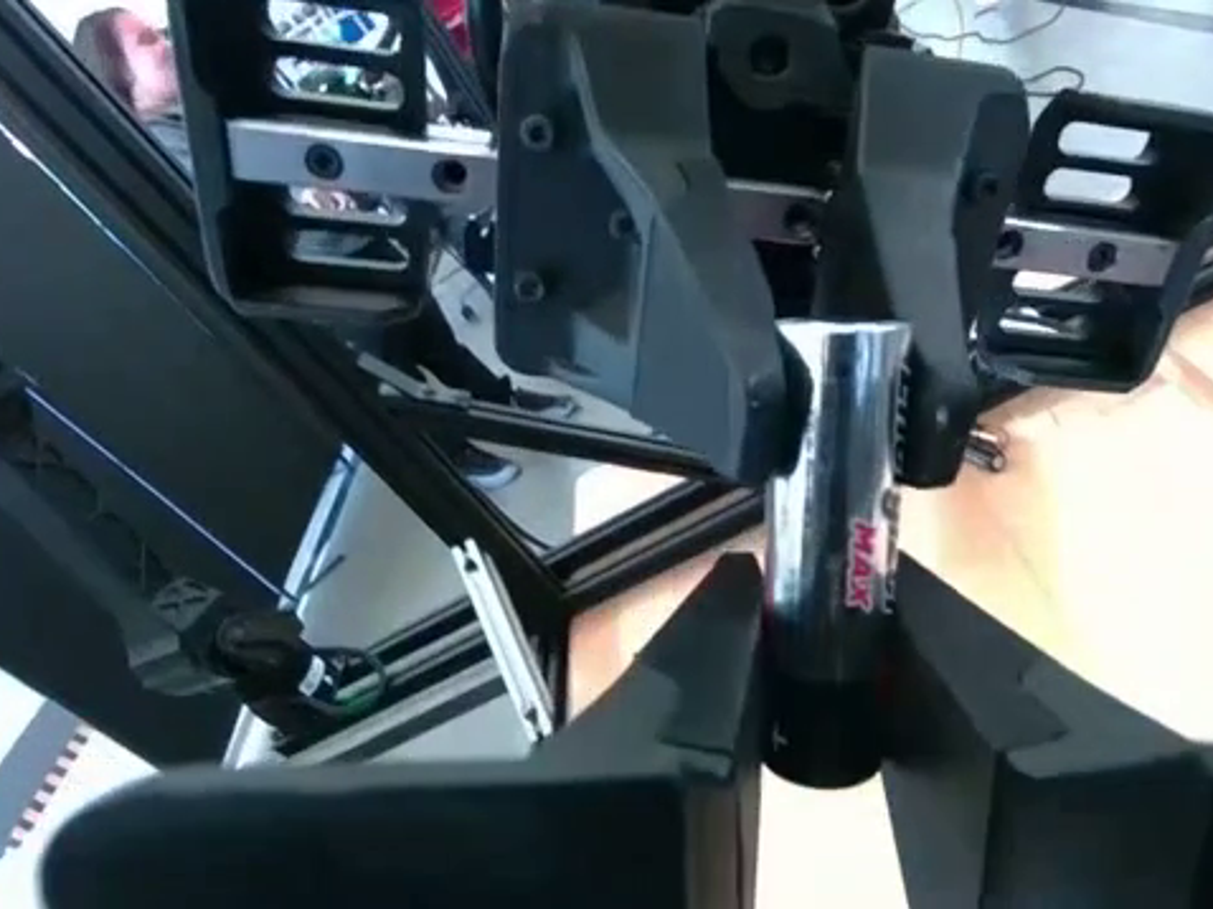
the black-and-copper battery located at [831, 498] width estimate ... 13 millimetres
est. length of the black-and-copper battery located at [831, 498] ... 49 millimetres
